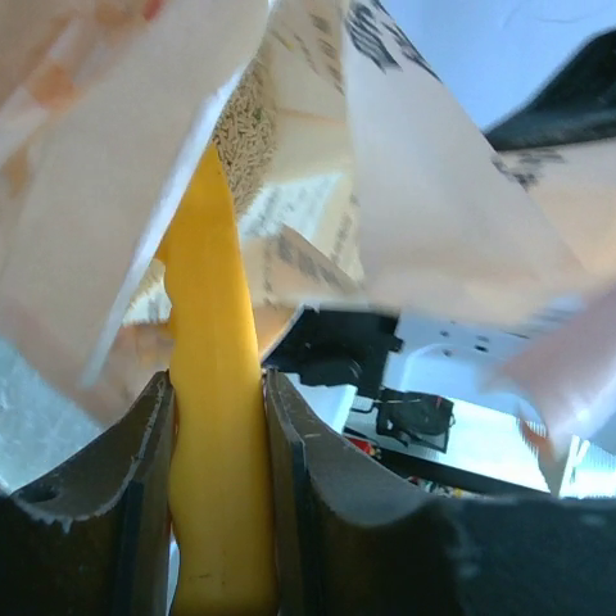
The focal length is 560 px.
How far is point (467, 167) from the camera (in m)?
0.13
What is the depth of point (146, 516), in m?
0.07
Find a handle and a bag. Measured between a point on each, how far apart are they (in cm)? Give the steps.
Handle: at (214, 386), depth: about 12.1 cm
Bag: at (64, 154), depth: about 12.9 cm
Difference in the image plane: about 6.4 cm
Depth difference = 12.9 - 12.1 = 0.8 cm
Distance = sqrt(difference in the image plane^2 + depth difference^2) = sqrt(6.4^2 + 0.8^2) = 6.4 cm
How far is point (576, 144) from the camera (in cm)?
17.9
